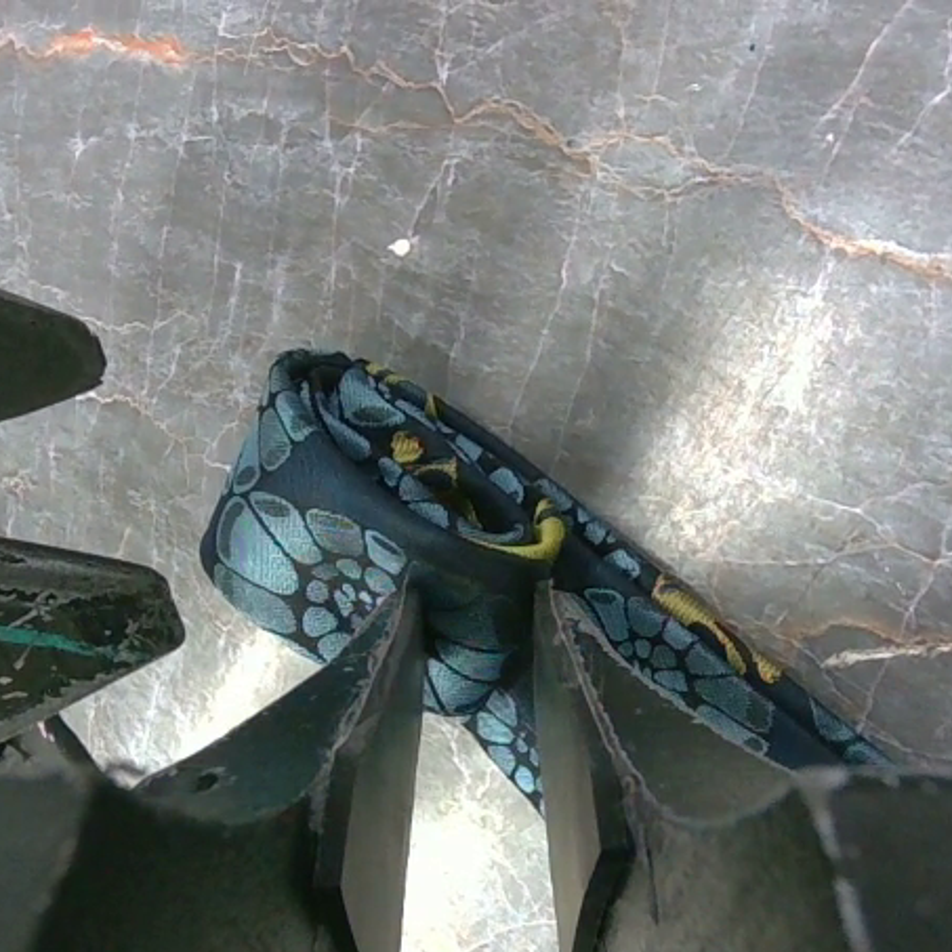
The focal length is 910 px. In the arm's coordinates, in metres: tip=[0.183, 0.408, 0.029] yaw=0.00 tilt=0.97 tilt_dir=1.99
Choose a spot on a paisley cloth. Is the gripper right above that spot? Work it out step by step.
Paisley cloth: pixel (377, 492)
Going straight down, the gripper lands at: (477, 609)
Gap right in the image ≈ -0.010 m
Gap up in the image ≈ 0.019 m
Image right, in the arm's axes = (cos(yaw), sin(yaw)) = (cos(0.00), sin(0.00)) = (1.000, 0.000)
Image up, in the arm's axes = (-sin(yaw), cos(yaw)) = (0.000, 1.000)
Move = gap right × image right + gap up × image up = -0.010 × (1.000, 0.000) + 0.019 × (0.000, 1.000) = (-0.010, 0.019) m
Target = tip + move = (0.183, 0.408) + (-0.010, 0.019) = (0.173, 0.427) m
Length of the move = √((-0.010)² + 0.019²) = 0.021 m
Lined up (within 0.02 m)? 0.021 ≥ 0.02, so no
